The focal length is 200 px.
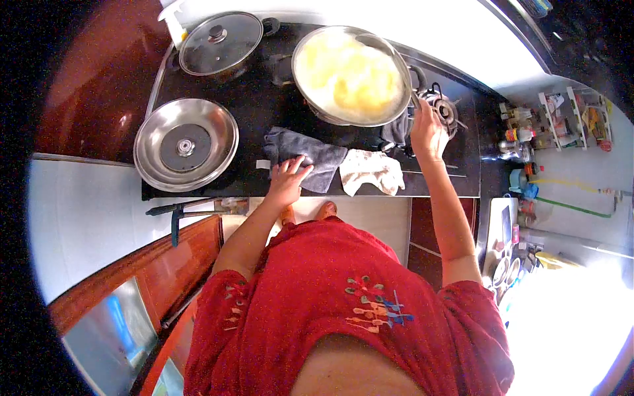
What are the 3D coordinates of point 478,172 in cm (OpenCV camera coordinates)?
(64.2, -13.7, 76.8)

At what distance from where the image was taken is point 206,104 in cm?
45.5

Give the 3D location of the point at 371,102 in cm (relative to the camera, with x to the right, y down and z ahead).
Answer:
(7.8, -24.4, 45.1)

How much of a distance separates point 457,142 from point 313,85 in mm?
674

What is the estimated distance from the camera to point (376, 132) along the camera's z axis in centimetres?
60.8

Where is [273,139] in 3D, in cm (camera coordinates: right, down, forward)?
(-18.1, -17.4, 51.9)

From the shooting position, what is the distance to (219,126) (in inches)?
18.03

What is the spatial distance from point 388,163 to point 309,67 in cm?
36.6

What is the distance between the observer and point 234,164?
1.669 ft

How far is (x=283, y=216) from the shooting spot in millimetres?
1285

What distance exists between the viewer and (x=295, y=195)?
19.22 inches

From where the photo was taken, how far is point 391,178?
62.1 cm

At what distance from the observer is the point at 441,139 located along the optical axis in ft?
1.161

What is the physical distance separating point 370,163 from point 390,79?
26.0 centimetres

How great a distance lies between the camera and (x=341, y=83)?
0.435m

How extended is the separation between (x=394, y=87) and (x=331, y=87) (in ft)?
0.571
